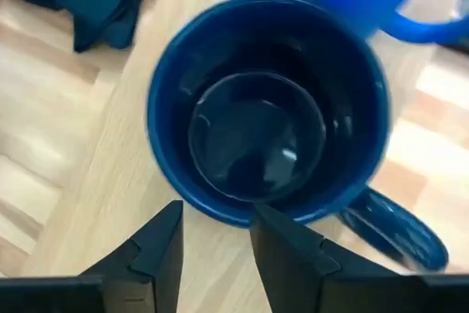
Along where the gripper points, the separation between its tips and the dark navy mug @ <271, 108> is 101 mm.
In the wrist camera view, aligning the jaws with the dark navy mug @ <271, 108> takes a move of 39 mm right and 21 mm up.
